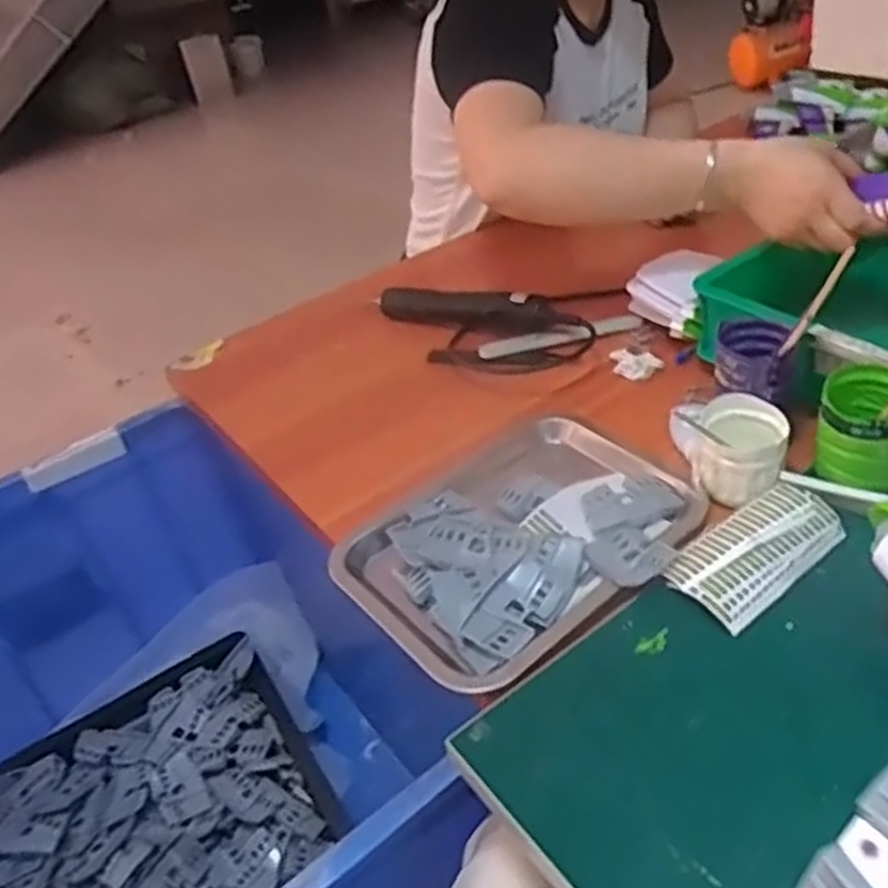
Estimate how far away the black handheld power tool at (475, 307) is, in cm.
90.6
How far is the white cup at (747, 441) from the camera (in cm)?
64.7
